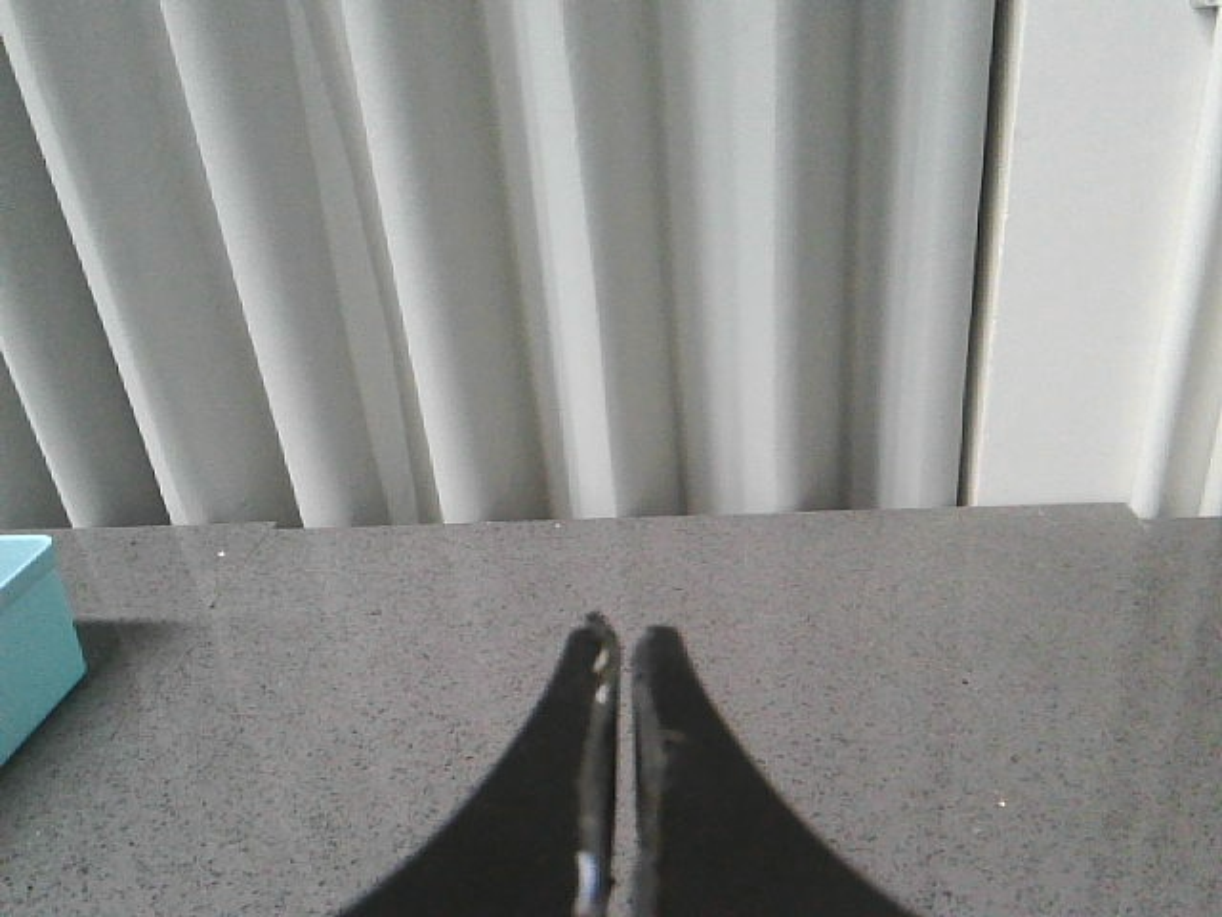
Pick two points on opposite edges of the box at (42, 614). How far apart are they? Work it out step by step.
Physical size ≈ 11.5 cm
Opposite edges: (42, 535), (42, 719)
Size in pixels = 719 - 535 = 184 px
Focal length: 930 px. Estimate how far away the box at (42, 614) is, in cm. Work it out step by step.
Depth = focal length × physical size / size in pixels = 930 × 11.5 / 184 = 58.1 cm
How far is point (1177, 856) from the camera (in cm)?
43.7
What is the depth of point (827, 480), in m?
0.75
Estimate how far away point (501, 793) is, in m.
0.08
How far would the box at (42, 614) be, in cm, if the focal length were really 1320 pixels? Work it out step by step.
Depth = focal length × physical size / size in pixels = 1320 × 11.5 / 184 = 82.5 cm
